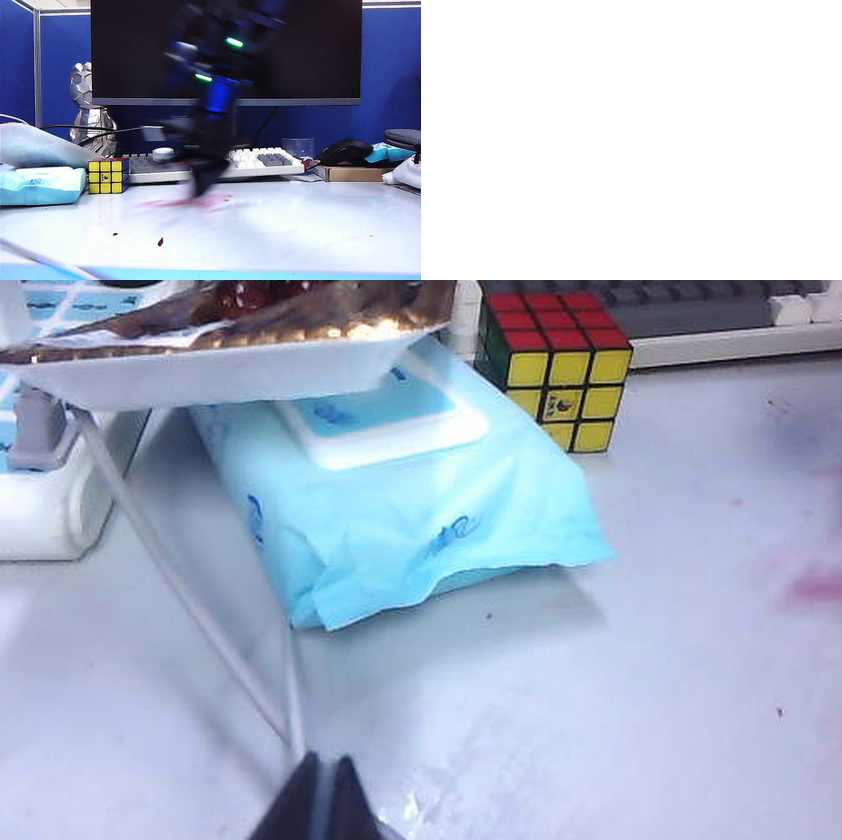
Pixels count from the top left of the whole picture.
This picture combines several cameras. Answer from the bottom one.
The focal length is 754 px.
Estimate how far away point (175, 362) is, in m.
0.212
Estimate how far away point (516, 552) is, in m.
0.256
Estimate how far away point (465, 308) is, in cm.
38.8
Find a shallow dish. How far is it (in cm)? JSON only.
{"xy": [255, 340], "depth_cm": 20.9}
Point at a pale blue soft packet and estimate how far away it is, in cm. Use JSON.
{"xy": [421, 509], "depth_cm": 24.8}
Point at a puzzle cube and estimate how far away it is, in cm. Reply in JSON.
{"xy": [557, 367], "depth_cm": 32.9}
